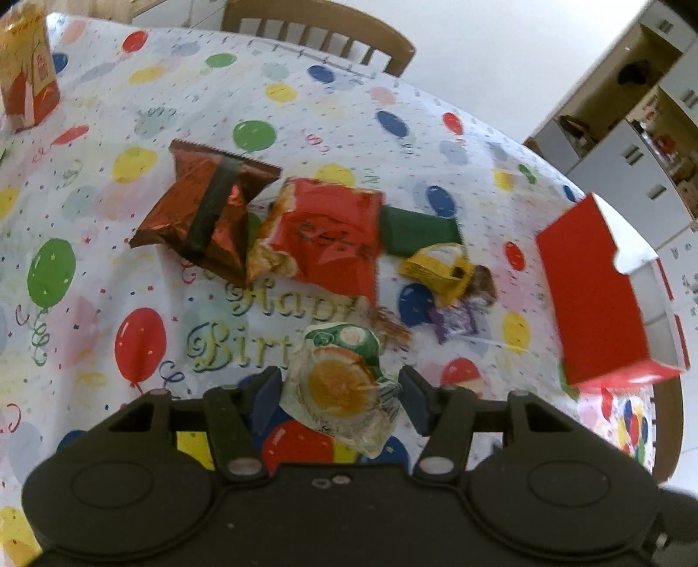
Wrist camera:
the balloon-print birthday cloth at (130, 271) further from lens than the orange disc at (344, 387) yes
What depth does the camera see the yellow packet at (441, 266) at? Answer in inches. The depth is 9.0 in.
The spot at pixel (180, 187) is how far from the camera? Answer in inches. 6.7 in, roughly.
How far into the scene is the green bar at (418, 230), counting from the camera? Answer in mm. 271 mm, roughly.
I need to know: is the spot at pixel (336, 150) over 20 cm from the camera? yes
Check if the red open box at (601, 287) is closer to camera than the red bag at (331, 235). no
